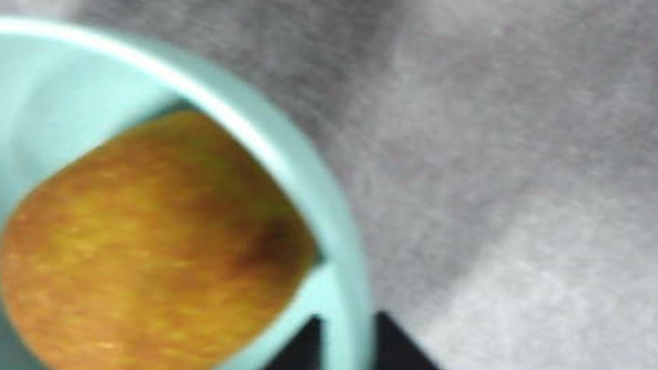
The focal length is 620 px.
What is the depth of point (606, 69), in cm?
13.7
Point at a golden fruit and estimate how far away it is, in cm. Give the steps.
Position in the image: (148, 255)
Edge pixels: (77, 158), (219, 363)
Size in the image = √((219 - 77)² + (363 - 158)²) = 249 px
Physical size ≈ 5.1 cm
Depth = focal length · physical size / size in the image = 620 · 5.1 / 249 = 12.7 cm
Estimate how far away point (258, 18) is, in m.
0.15
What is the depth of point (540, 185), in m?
0.15
